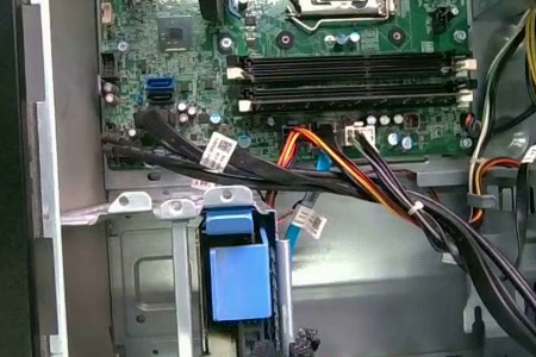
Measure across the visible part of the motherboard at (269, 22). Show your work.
Physical size ≈ 24.3 cm
Endpoints: (100, 22), (467, 22)
Apparent size = 467 − 100 = 367 px
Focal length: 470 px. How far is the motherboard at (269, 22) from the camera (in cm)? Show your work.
Depth = focal length × physical size ÷ apparent size = 470 × 24.3 ÷ 367 = 31.1 cm
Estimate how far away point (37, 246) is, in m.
0.15
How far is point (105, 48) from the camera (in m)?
0.30
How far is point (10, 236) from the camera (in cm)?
14.6
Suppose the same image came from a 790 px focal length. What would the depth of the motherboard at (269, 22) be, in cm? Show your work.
Depth = focal length × physical size ÷ apparent size = 790 × 24.3 ÷ 367 = 52.3 cm
